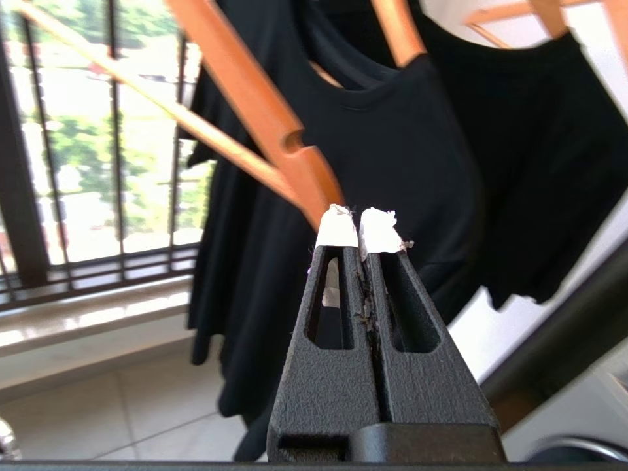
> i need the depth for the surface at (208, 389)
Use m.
1.34 meters.
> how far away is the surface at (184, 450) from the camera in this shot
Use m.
1.20 meters.
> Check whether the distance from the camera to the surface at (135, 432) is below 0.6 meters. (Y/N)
N.
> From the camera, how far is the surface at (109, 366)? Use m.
1.29 meters.
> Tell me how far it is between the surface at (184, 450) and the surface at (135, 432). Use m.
0.15 meters.
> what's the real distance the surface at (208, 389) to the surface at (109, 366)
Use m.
0.31 meters.
